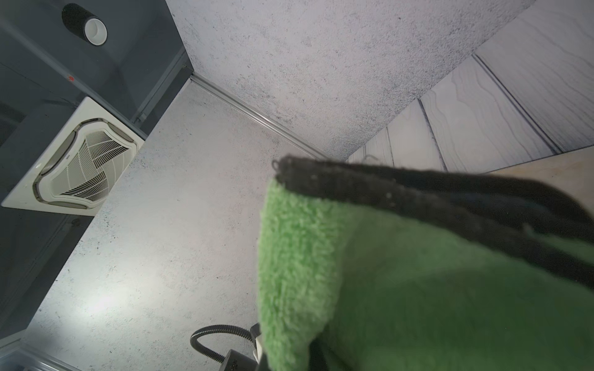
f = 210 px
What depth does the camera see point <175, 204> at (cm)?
72.0cm
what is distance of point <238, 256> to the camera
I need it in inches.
29.4in
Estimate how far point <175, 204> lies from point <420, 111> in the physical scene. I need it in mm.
765mm
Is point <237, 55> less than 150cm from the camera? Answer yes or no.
yes
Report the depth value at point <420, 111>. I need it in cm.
46.7cm
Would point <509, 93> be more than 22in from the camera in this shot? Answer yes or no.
no
